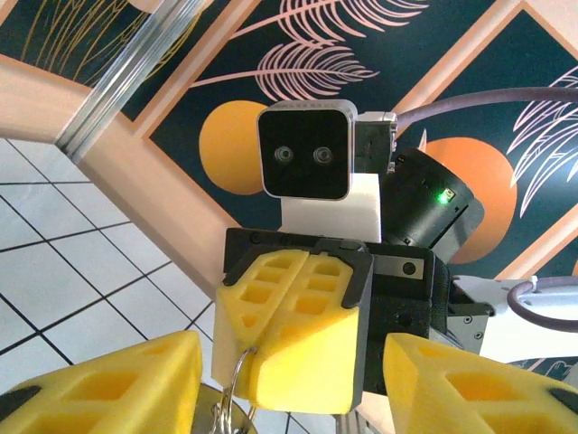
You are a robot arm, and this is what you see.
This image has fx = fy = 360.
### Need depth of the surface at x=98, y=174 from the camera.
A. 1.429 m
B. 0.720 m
B

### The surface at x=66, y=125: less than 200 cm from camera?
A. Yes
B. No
A

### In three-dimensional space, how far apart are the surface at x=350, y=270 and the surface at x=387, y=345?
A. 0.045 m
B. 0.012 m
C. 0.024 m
A

